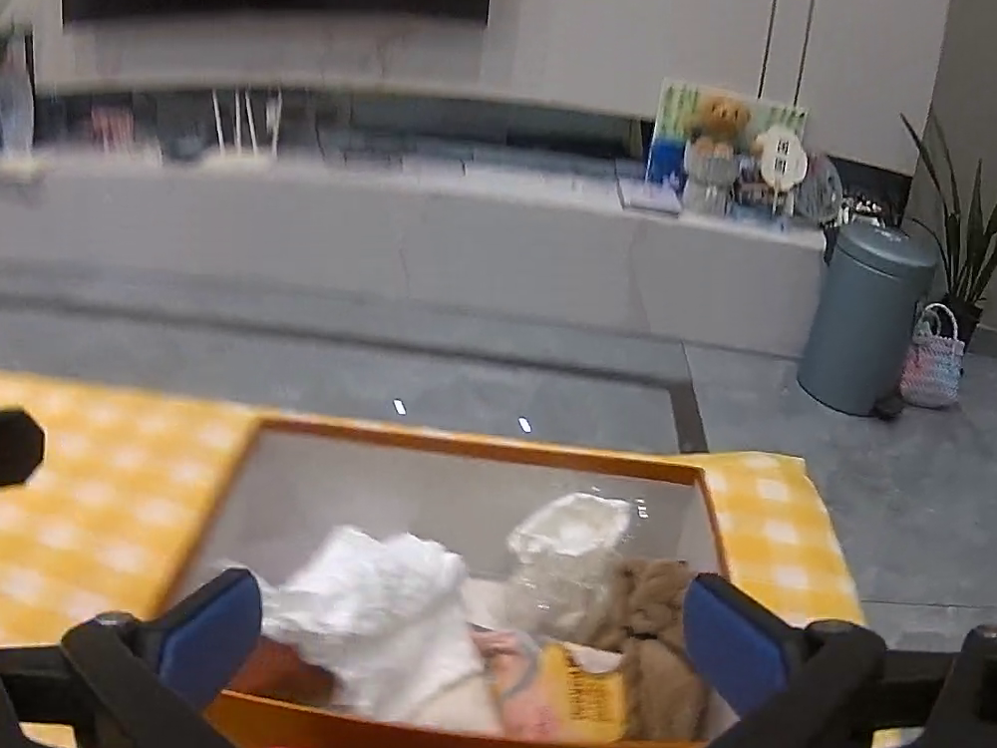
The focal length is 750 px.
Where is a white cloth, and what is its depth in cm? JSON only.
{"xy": [373, 611], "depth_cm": 34.0}
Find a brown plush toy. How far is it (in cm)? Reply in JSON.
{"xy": [644, 625], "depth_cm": 37.4}
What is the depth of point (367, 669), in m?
0.334
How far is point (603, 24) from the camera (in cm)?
164.0
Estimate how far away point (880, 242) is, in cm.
143.7
